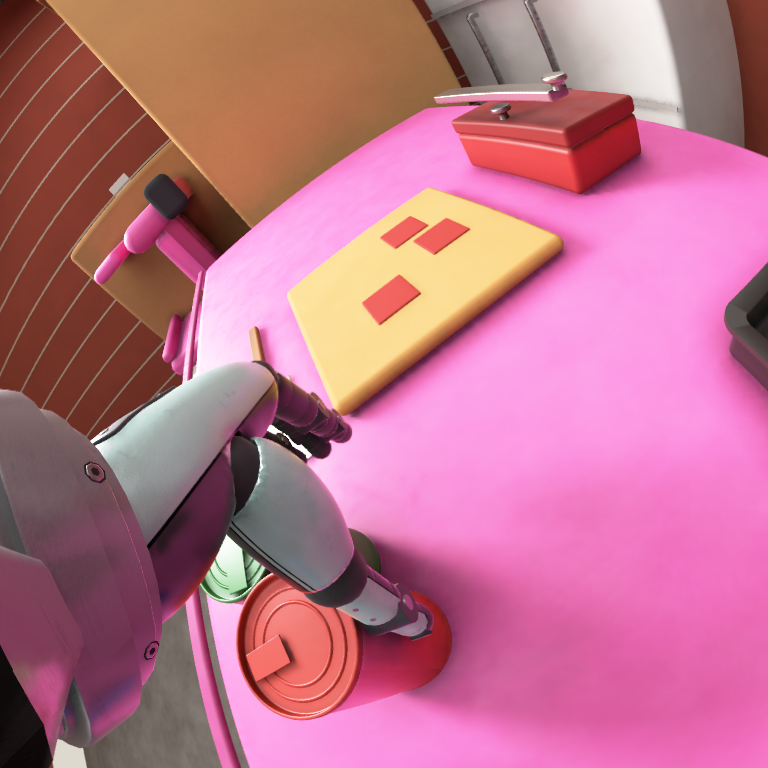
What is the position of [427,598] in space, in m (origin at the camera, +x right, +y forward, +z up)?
(0.026, 0.192, -0.129)

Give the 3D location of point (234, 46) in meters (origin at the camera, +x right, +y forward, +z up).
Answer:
(-0.438, 0.675, 0.988)

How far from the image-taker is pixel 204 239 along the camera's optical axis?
1.277 m

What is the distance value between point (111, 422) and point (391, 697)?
2.929 meters

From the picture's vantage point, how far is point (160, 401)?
0.080m

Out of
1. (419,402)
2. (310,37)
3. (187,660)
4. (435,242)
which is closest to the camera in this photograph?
(419,402)

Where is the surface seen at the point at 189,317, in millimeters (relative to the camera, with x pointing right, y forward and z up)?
(-860, 1436, 294)

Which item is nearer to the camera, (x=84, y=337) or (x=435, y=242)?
(x=435, y=242)

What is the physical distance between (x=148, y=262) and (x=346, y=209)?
114.7cm

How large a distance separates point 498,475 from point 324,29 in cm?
127.8

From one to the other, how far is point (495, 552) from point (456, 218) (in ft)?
1.118

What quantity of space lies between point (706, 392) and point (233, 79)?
4.112 ft

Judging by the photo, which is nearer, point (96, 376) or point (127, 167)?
point (127, 167)

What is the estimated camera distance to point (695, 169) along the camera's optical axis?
0.256 m

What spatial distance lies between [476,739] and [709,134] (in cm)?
163.2

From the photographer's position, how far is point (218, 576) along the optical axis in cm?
15.9

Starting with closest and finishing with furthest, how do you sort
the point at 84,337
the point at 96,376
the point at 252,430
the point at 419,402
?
the point at 252,430 → the point at 419,402 → the point at 84,337 → the point at 96,376

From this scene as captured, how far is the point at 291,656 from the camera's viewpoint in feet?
0.383

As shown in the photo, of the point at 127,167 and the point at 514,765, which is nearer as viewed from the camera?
the point at 514,765

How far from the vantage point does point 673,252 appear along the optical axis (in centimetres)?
22.9

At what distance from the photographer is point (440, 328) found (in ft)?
0.969

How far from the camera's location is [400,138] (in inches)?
29.71

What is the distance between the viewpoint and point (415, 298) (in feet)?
1.084
